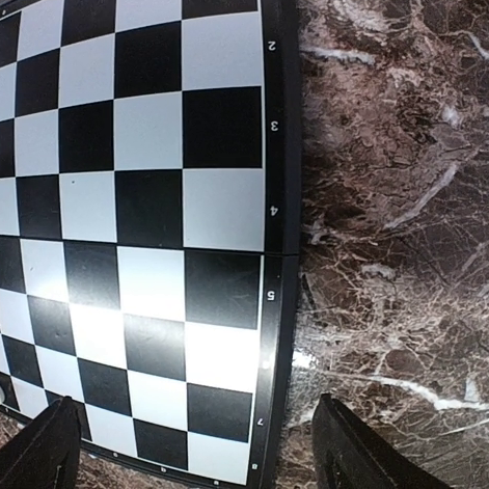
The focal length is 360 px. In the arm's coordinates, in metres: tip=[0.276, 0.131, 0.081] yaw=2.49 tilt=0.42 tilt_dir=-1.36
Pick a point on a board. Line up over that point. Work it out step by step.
Board: pixel (121, 198)
Spot straight below the gripper: (239, 342)
Gap right in the picture ≈ -0.052 m
Gap up in the picture ≈ 0.058 m
Picture right, in the arm's axes = (cos(yaw), sin(yaw)) = (cos(2.49), sin(2.49)) = (-0.795, 0.606)
Picture up, in the arm's axes = (-sin(yaw), cos(yaw)) = (-0.606, -0.795)
Move = gap right · picture right + gap up · picture up = -0.052 · (-0.795, 0.606) + 0.058 · (-0.606, -0.795) = (0.006, -0.078) m
Target = tip + move = (0.276, 0.131) + (0.006, -0.078) = (0.282, 0.053) m
Distance to move = √(0.006² + (-0.078)²) = 0.078 m
Lined up already (within 0.02 m)? 0.078 ≥ 0.02, so no
